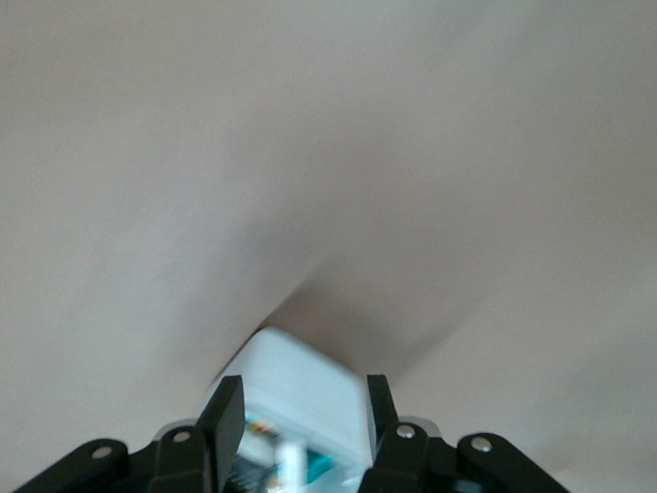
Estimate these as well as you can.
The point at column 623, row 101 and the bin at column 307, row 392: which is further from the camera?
bin at column 307, row 392
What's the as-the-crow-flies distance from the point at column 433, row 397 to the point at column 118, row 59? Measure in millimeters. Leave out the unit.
469
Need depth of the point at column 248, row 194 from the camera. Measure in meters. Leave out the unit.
0.385
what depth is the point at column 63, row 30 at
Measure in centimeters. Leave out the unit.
32.8
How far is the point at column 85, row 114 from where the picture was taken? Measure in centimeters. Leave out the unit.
35.6
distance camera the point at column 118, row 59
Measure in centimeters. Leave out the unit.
33.7
